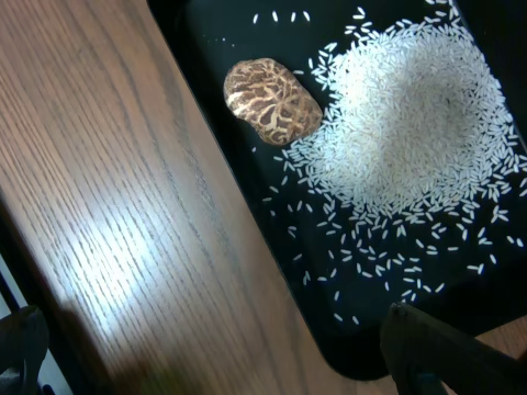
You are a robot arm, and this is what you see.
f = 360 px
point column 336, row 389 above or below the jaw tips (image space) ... Below
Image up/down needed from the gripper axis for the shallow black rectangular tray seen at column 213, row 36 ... Up
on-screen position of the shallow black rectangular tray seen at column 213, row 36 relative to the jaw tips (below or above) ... Above
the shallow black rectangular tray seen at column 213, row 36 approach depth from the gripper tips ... 7.5 in
